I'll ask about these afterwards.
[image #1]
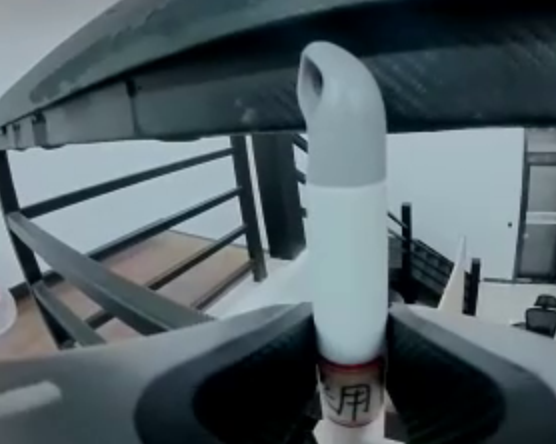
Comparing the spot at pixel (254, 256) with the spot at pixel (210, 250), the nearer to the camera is the spot at pixel (210, 250).
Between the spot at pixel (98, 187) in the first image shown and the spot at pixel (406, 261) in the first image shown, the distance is 4.45 meters.
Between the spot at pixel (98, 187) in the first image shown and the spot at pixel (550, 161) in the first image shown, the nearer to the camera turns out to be the spot at pixel (98, 187) in the first image shown.
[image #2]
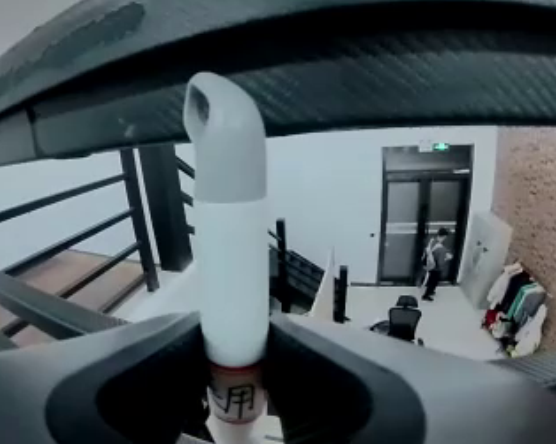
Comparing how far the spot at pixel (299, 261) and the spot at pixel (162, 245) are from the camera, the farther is the spot at pixel (299, 261).
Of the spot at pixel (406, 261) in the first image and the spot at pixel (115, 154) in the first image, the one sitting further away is the spot at pixel (406, 261) in the first image.
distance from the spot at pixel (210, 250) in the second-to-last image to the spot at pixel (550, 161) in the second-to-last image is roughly 5.57 meters
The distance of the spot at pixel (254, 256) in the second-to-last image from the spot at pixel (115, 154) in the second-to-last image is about 1.37 meters.
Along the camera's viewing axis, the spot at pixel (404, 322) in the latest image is 3.95 meters out.
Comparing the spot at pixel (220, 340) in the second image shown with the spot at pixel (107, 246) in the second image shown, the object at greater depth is the spot at pixel (107, 246) in the second image shown.
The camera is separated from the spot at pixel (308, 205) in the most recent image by 5.61 meters.
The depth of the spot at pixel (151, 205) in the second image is 1.39 meters.
